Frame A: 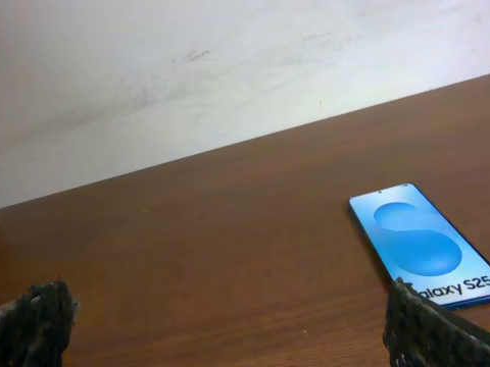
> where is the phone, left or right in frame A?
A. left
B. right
B.
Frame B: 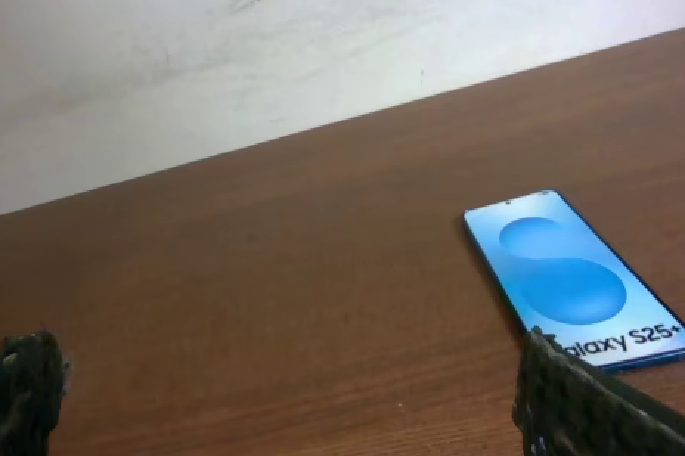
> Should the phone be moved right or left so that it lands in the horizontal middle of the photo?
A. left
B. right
A.
